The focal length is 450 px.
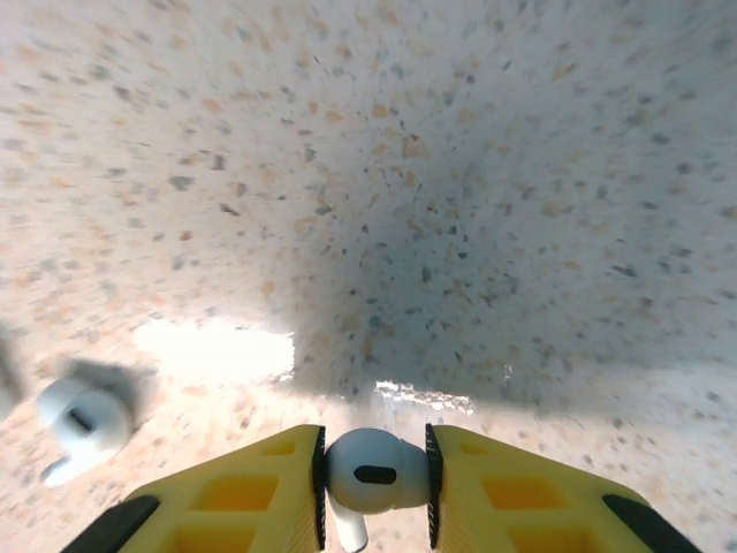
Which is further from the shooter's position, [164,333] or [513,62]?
[164,333]

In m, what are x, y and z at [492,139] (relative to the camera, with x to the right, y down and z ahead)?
(0.024, -0.028, 0.090)

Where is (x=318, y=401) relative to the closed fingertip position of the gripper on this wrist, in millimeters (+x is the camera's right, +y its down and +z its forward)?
(-14, -5, 18)

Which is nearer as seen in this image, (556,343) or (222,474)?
(222,474)

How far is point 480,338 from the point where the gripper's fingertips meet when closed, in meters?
0.033

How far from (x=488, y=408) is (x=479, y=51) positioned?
0.077 meters

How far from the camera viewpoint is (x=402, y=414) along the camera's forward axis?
0.109m

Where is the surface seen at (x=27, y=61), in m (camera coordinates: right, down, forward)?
(-0.071, -0.046, 0.093)

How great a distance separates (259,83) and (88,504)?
12.4 centimetres

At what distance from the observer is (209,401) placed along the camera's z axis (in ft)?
0.372

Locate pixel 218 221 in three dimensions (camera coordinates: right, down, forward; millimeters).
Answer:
(-34, -13, 100)

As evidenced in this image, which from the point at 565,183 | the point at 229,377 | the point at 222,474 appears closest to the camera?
the point at 222,474

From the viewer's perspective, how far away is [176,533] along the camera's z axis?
56 millimetres

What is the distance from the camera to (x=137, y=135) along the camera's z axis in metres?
0.095

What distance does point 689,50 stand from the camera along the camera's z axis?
8.2 cm

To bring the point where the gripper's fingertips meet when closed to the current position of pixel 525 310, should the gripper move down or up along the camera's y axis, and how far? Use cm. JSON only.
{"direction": "up", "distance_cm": 2.8}

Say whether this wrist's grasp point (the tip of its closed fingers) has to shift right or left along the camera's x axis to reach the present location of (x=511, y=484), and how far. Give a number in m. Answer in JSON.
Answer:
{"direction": "right", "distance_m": 0.021}

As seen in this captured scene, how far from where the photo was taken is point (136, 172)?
0.321 feet

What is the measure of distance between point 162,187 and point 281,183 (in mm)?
27

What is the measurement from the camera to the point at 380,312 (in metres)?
0.102

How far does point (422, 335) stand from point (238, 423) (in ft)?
0.172

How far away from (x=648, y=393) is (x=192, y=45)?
124 mm

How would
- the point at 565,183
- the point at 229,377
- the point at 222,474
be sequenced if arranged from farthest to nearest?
the point at 229,377 > the point at 565,183 > the point at 222,474

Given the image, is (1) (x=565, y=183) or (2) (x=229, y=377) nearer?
(1) (x=565, y=183)

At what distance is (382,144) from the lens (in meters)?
0.092

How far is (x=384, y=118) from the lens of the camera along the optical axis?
0.090 meters

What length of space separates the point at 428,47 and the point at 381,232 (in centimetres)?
3.7
